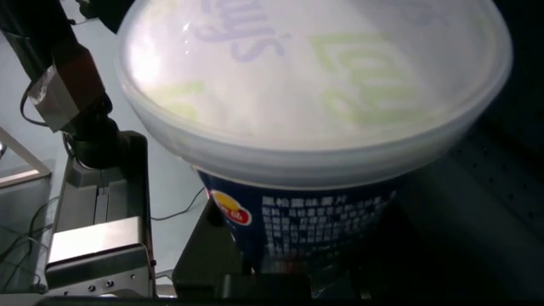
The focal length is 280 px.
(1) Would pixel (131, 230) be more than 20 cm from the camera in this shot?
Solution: Yep.
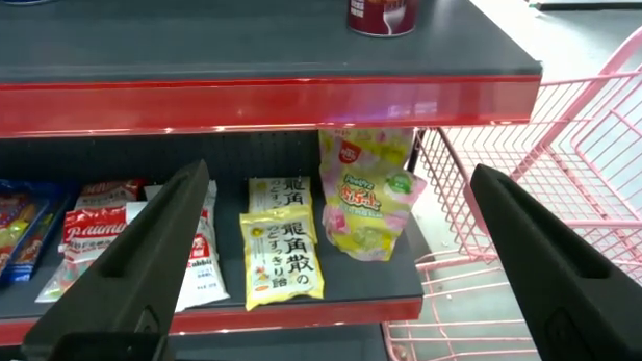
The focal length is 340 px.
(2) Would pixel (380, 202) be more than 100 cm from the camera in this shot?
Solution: Nope.
